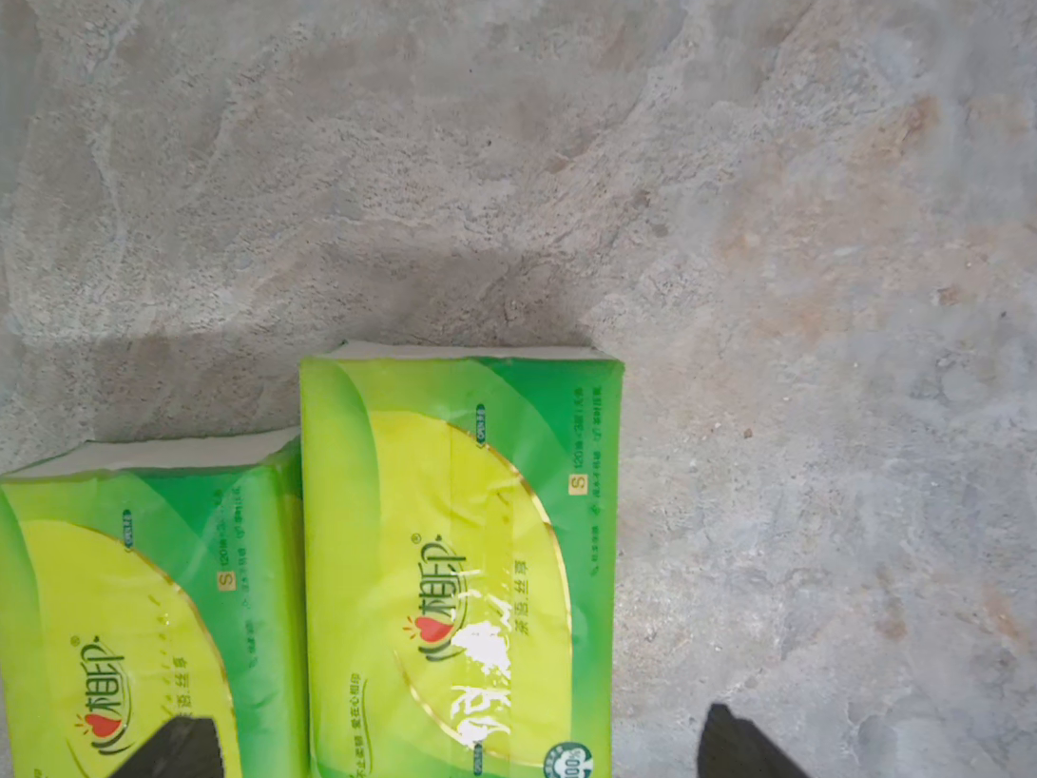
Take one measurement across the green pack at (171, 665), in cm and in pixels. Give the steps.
Real size ~ 9.4 cm
Endpoints: (3, 681), (303, 654)
Size in the image = sqrt((303 - 3)**2 + (681 - 654)**2) = 301 px
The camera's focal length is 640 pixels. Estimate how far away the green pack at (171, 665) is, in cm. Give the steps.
Distance from the camera = focal length * real size / size in the image = 640 * 9.4 / 301 = 20.0 cm
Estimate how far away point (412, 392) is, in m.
0.19
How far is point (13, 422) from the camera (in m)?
0.26
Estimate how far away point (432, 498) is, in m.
0.19
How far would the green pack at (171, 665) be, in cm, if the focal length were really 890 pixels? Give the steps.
Distance from the camera = focal length * real size / size in the image = 890 * 9.4 / 301 = 27.8 cm
